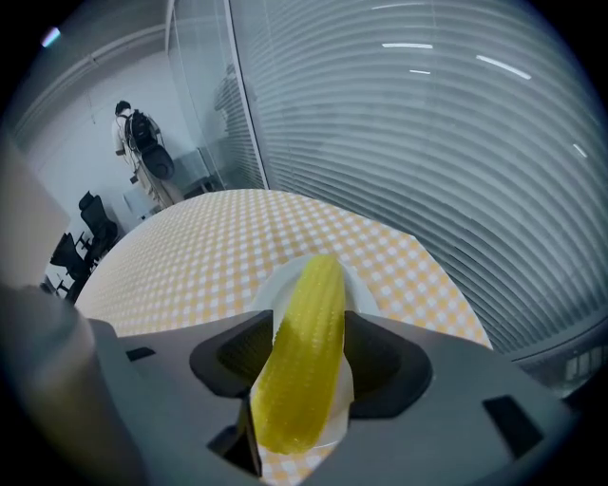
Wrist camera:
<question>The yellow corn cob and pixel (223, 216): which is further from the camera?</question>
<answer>Pixel (223, 216).</answer>
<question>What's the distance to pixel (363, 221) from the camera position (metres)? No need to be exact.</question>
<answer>0.21 m.</answer>
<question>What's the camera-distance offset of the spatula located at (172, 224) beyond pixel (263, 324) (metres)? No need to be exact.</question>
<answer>Not in view.</answer>
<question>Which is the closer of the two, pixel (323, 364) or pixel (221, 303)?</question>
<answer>Pixel (323, 364).</answer>
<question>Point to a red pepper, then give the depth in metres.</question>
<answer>Not in view.</answer>
